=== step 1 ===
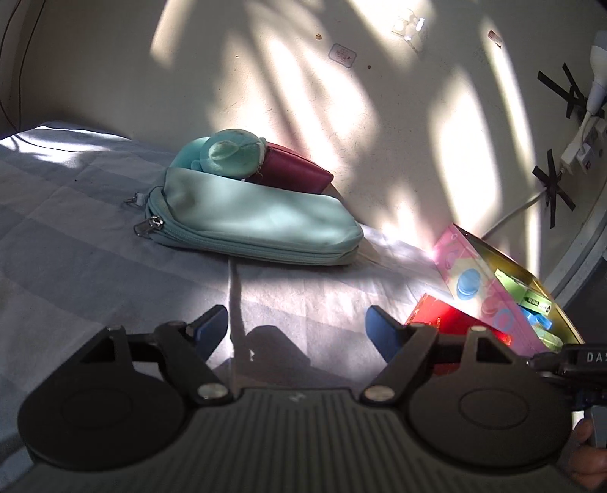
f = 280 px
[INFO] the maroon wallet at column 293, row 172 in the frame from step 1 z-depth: 32.1 cm
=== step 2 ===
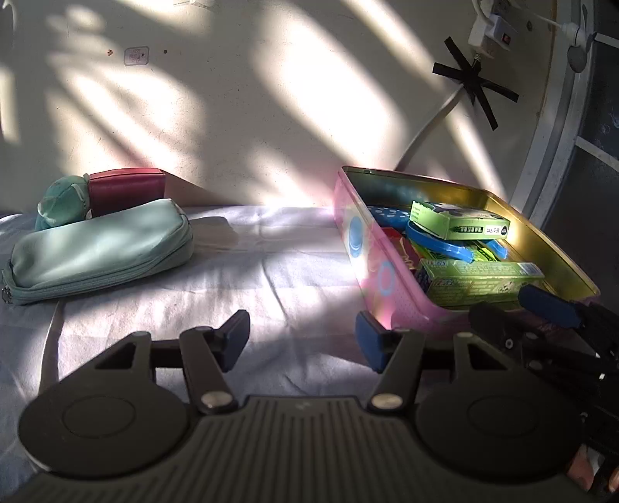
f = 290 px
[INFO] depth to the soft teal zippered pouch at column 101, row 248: 24.3 cm
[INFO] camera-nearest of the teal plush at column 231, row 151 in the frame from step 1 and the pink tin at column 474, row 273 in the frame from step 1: the teal plush
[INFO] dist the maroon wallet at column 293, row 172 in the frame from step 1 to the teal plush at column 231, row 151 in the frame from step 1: 8.4 cm
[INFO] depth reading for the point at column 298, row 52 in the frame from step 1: 30.5 cm
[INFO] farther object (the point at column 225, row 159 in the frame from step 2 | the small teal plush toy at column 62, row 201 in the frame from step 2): the point at column 225, row 159 in the frame from step 2
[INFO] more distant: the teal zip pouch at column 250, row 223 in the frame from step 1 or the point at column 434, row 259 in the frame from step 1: the point at column 434, row 259 in the frame from step 1
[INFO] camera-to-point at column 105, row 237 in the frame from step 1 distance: 18.6 cm
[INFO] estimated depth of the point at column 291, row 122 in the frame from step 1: 36.0 cm
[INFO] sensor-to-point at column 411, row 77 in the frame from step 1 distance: 31.9 cm
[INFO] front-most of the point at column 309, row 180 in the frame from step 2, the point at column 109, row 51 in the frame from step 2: the point at column 109, row 51 in the frame from step 2
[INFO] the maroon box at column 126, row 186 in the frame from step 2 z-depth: 28.9 cm
